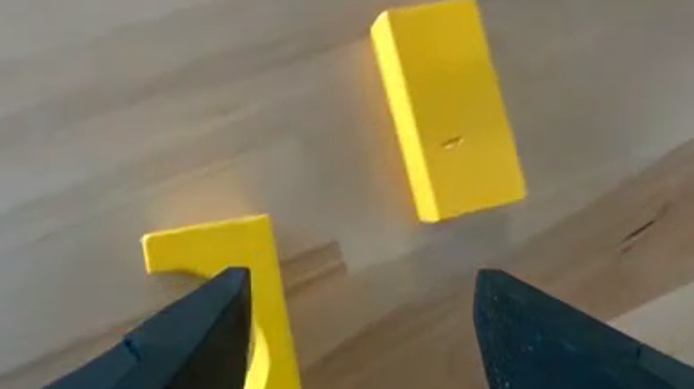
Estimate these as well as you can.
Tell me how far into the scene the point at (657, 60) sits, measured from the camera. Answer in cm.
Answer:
20 cm
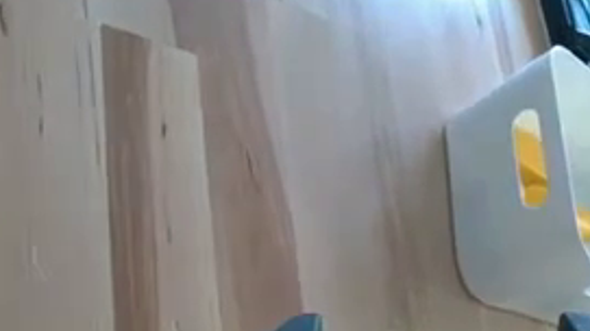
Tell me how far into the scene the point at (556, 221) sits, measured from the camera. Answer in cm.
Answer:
34 cm
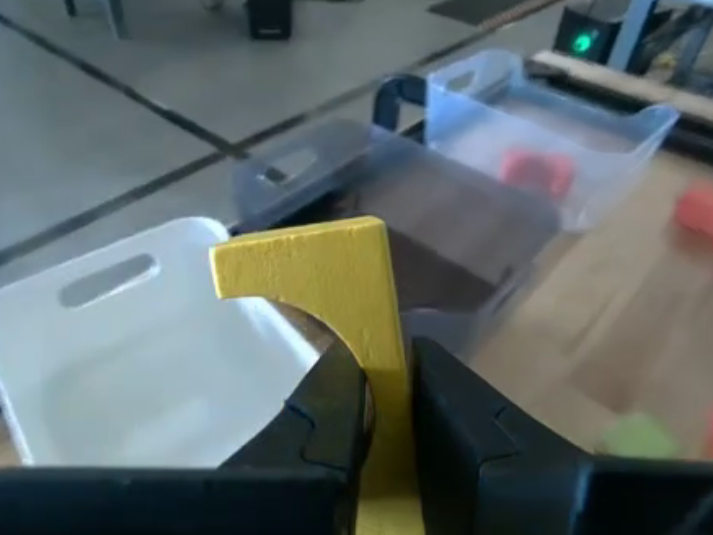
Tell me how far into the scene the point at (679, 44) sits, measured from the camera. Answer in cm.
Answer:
211 cm
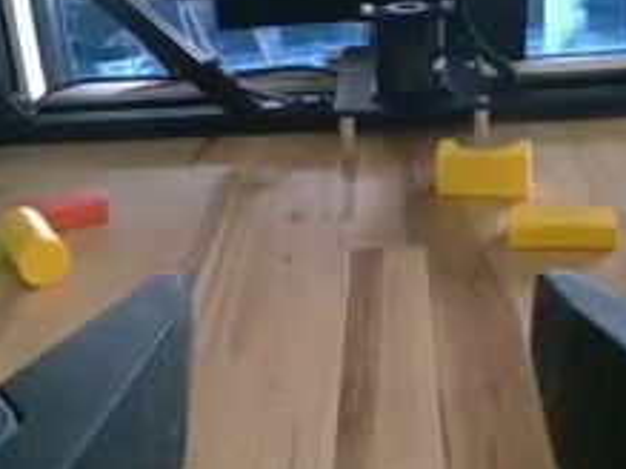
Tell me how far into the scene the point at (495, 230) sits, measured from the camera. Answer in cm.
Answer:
57 cm
